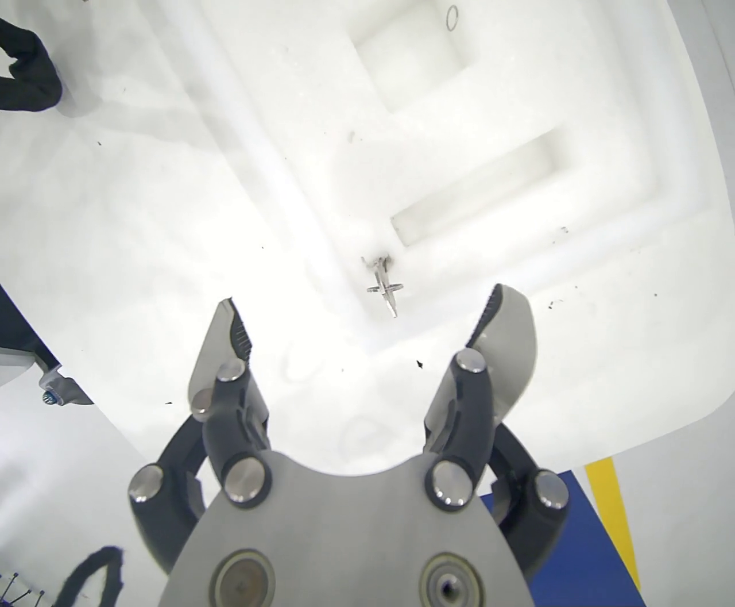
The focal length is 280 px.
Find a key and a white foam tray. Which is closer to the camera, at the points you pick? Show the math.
Key: pixel (385, 287), depth ≈ 16.5 cm
White foam tray: pixel (516, 173), depth ≈ 13.6 cm
Comparison: 13.6 < 16.5
Closer to the camera: white foam tray
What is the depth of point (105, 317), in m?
0.25
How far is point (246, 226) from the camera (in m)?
0.20
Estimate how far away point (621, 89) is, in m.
0.11
